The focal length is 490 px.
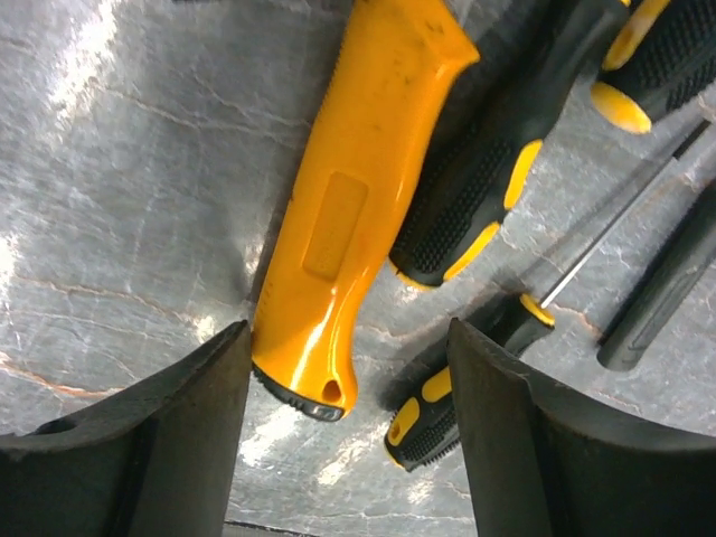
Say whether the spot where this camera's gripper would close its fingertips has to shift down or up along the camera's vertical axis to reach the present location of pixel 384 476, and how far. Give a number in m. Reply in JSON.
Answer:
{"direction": "down", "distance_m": 0.083}

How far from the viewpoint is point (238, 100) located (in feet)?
0.385

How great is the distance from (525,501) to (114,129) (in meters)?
0.118

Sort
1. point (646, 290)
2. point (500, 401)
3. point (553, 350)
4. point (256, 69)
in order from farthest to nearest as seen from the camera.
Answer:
point (553, 350) → point (646, 290) → point (256, 69) → point (500, 401)

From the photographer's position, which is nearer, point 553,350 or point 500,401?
point 500,401

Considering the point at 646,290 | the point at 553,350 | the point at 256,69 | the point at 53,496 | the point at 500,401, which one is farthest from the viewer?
the point at 553,350

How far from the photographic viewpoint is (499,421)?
93 mm

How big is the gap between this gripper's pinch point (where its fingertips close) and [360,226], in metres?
0.042

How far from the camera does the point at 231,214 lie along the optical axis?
0.135 meters

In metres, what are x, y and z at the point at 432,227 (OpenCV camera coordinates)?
(0.019, -0.011, 0.126)

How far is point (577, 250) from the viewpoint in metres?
0.169

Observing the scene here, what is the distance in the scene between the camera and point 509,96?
11.8 cm

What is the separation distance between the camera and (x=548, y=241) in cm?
16.4

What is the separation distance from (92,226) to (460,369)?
10.5 cm

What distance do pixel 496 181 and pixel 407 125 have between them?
1.14 inches

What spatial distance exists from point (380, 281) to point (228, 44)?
8.4 centimetres

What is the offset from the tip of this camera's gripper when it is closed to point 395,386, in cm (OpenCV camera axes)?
(1.7, 2.9, 4.6)

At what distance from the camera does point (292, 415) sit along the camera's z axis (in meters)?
0.194

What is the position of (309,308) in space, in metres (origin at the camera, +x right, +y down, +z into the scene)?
(-0.013, 0.011, 0.131)

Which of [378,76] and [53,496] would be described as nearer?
[53,496]

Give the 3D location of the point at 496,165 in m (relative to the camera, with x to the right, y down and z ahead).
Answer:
(0.034, -0.026, 0.121)

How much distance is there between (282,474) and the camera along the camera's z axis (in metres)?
0.218

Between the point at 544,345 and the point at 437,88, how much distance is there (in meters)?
0.131

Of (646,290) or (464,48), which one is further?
(646,290)

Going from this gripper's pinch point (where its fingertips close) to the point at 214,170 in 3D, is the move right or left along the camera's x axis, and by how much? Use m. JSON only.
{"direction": "left", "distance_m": 0.035}

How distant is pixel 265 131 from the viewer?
0.123 metres
